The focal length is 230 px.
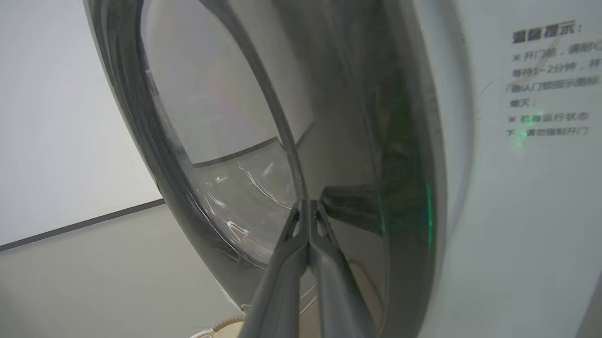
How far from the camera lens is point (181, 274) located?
755mm

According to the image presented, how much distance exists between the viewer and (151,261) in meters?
0.85

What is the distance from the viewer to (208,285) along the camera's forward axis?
2.229 ft

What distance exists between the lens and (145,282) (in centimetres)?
75.5

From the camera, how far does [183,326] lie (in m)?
0.57

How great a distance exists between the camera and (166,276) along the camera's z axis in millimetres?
760

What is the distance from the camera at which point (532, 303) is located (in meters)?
0.10

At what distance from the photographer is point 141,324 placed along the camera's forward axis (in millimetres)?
597

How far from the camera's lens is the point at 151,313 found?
626mm
